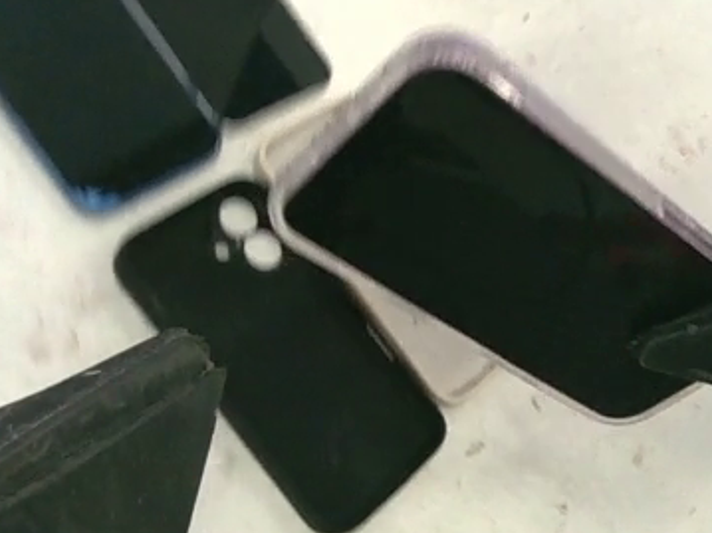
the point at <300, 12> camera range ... 17.5 inches.
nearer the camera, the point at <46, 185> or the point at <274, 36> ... The point at <46, 185>.
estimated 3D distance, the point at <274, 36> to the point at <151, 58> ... 2.4 inches.
